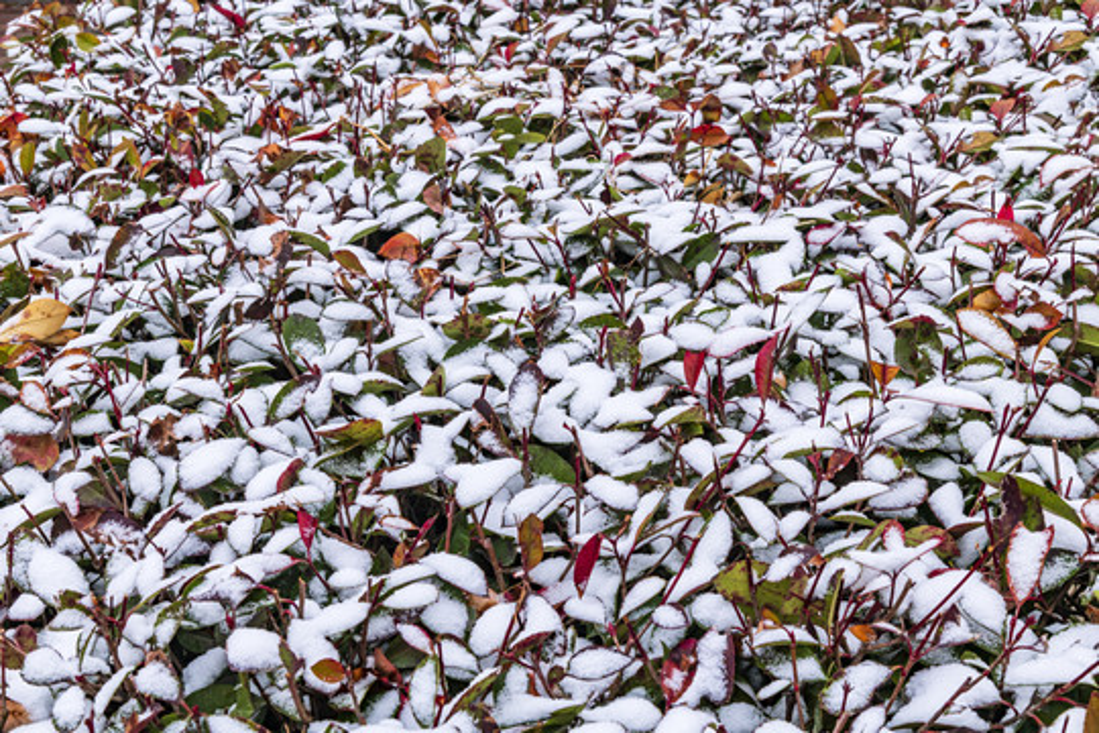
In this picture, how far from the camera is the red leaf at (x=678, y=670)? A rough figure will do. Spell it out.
Eight hundred twenty-eight millimetres
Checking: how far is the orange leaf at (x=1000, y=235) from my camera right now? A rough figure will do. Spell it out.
One thousand thirty-four millimetres
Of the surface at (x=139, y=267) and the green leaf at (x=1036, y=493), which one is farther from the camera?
The surface at (x=139, y=267)
